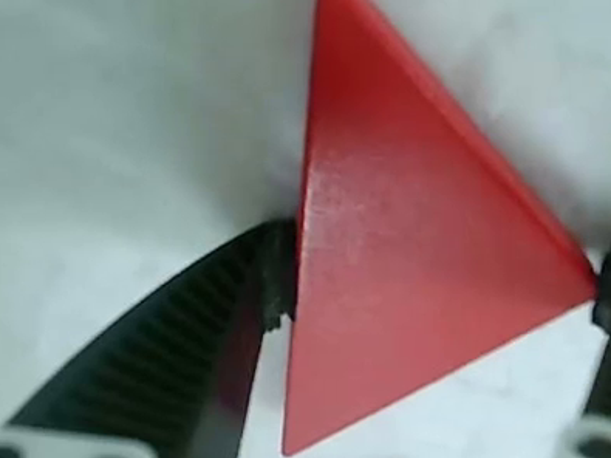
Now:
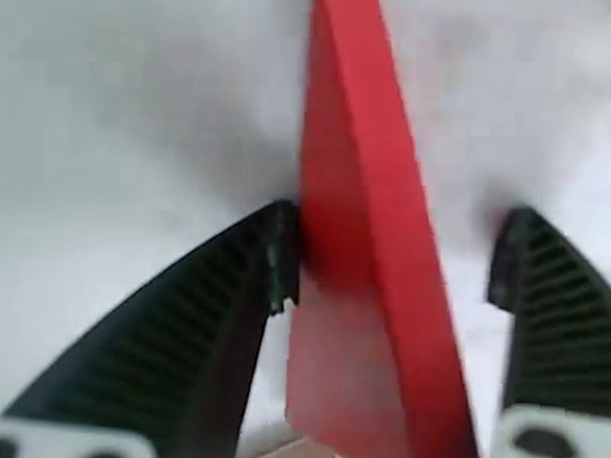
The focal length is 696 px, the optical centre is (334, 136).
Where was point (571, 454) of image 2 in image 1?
on the gripper
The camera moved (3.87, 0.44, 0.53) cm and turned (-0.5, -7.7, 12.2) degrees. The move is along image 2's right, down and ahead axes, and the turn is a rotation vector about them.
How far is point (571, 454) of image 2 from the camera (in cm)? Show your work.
Match in image 1: it moves with the camera, so can't triangulate
Estimated depth ≈ 7.4 cm
